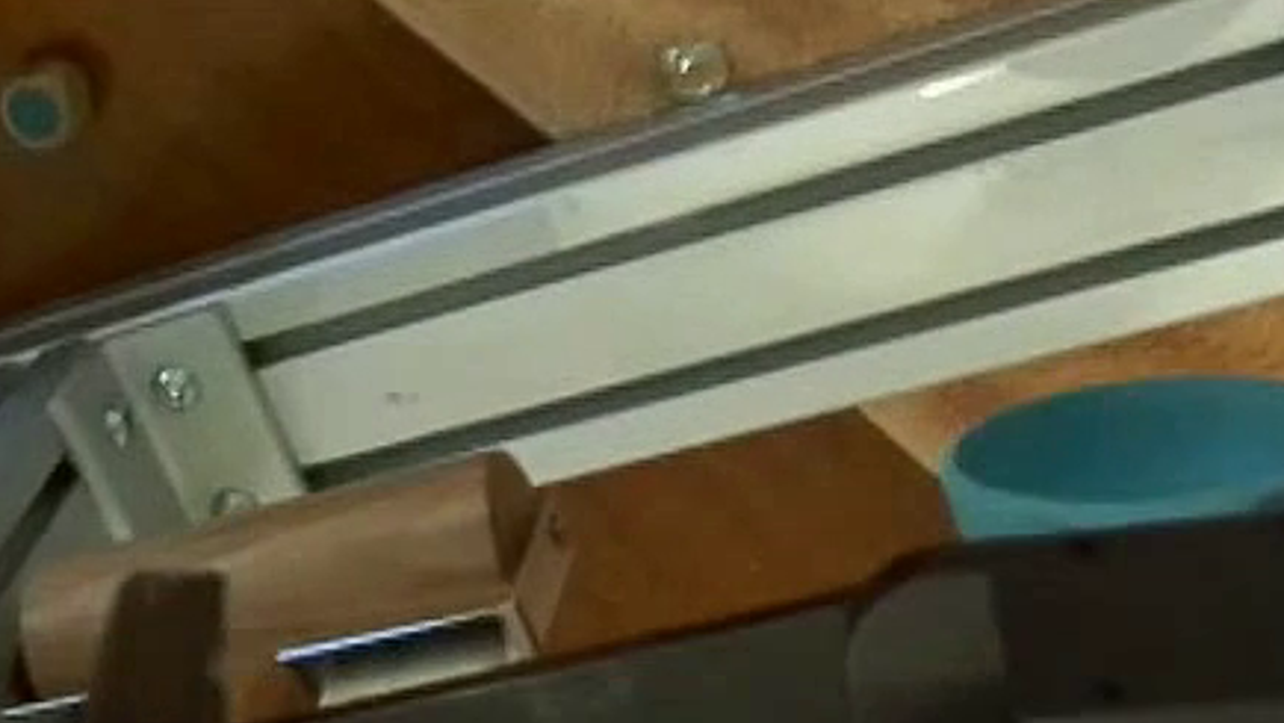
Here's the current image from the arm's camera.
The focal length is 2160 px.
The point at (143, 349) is 4 cm above the tabletop.
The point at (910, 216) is 4 cm above the tabletop.
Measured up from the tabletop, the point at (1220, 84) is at 3 cm.
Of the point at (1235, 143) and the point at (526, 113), the point at (1235, 143) is higher.
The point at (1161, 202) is 4 cm above the tabletop.
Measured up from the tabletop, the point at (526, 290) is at 4 cm.
